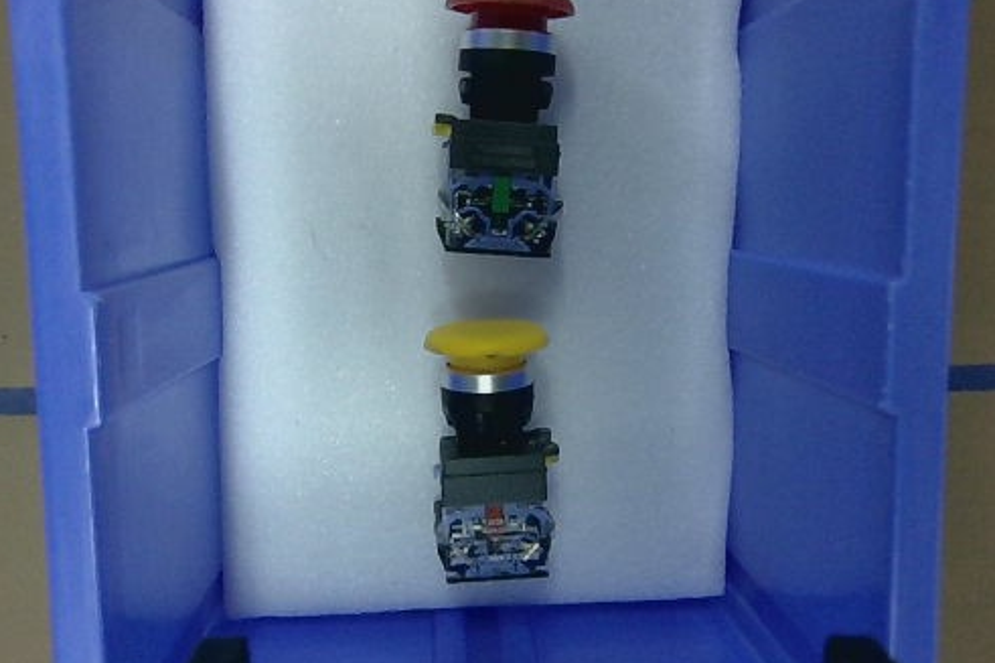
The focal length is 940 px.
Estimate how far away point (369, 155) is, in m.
0.302
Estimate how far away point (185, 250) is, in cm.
27.4
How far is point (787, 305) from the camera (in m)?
0.266
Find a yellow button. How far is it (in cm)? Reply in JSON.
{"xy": [495, 345], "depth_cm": 28.2}
